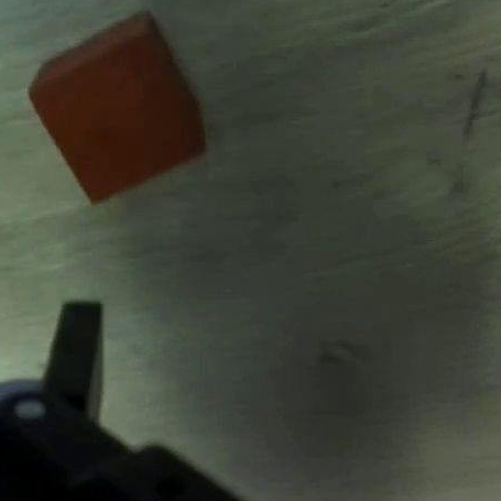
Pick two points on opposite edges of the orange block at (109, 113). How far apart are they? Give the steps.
Real span: about 4.1 cm
Opposite edges: (55, 142), (182, 76)
Apparent span = sqrt((182 - 55)^2 + (142 - 76)^2) = 143 px
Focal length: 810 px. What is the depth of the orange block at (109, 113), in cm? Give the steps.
Distance = focal length * real span / apparent span = 810 * 4.1 / 143 = 23.2 cm
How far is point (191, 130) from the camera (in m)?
0.234
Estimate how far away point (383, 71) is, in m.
0.263
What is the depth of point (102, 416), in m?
0.324
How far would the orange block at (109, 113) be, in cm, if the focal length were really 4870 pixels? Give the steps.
Distance = focal length * real span / apparent span = 4870 * 4.1 / 143 = 139.6 cm
